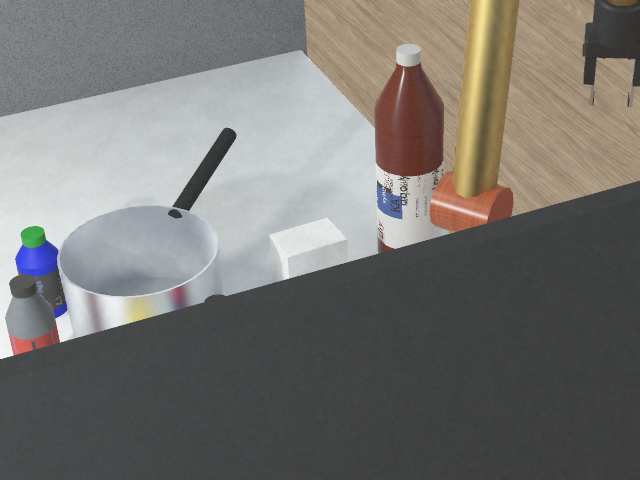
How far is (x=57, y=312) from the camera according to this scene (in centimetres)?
167.7

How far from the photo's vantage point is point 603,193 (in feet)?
3.03

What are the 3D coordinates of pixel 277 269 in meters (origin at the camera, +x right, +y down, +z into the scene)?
(-0.055, 0.038, 1.681)

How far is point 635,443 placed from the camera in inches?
41.85

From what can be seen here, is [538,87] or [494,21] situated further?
[538,87]

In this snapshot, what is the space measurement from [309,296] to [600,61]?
138.77 inches

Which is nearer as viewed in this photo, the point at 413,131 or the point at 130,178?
the point at 413,131

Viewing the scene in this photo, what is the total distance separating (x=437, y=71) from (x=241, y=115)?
7.104 feet

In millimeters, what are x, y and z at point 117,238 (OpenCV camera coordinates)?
(-266, -2, 1693)

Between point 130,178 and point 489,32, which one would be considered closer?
point 489,32

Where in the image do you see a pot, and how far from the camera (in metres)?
[143,258], 1.721 metres

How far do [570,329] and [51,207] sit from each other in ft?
3.65

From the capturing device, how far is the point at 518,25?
14.571 feet

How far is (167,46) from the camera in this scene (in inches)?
86.37

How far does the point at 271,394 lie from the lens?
87.7 cm

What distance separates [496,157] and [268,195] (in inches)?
19.48

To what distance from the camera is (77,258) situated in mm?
1653

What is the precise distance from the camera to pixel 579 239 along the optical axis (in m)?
0.92
